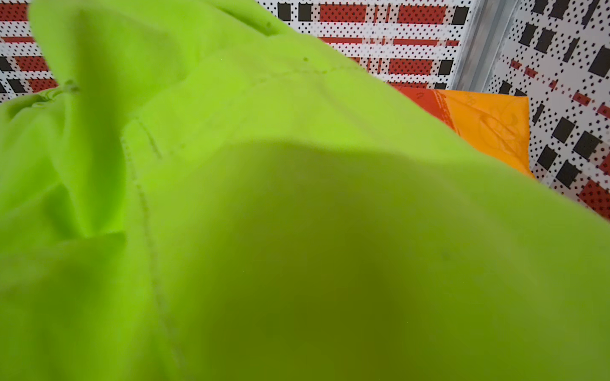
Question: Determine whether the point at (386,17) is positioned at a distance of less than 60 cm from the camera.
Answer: Yes.

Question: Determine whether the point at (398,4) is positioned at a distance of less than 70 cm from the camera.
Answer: Yes.

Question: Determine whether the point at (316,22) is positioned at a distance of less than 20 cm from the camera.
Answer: No.

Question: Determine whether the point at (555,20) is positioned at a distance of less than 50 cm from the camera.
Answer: Yes.

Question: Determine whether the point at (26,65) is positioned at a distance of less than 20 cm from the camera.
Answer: No.

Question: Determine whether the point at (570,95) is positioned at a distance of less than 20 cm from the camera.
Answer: No.

